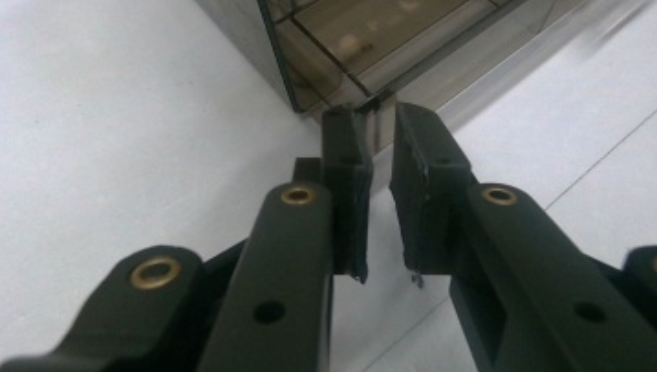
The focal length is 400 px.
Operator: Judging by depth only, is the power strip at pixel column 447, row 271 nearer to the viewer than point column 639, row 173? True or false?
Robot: power strip not found
Operator: Where in the image do you see the box, and how far from the camera (in cm)?
Robot: column 374, row 19, 14cm
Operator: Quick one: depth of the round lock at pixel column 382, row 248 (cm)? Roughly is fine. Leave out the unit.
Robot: no round lock in this image
